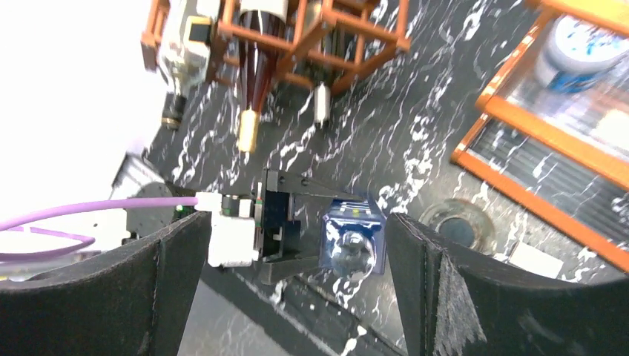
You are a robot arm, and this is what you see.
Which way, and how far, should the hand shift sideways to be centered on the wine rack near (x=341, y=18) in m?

right: 0.043

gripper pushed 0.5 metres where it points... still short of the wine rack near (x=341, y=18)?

no

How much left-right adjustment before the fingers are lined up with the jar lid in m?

right: 0.249

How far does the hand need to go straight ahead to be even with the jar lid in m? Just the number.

0.188

